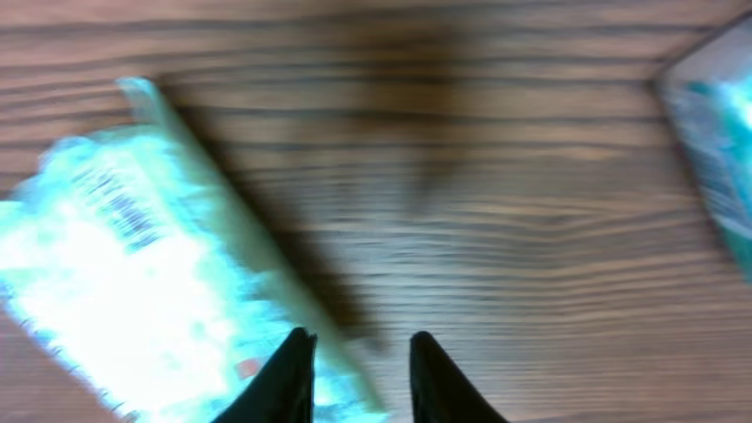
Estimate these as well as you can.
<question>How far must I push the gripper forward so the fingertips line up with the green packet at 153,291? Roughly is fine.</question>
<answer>0.01 m</answer>
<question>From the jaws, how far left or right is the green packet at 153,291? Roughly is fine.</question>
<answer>left: 0.06 m</answer>
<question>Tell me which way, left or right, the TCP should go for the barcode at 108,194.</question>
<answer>left</answer>
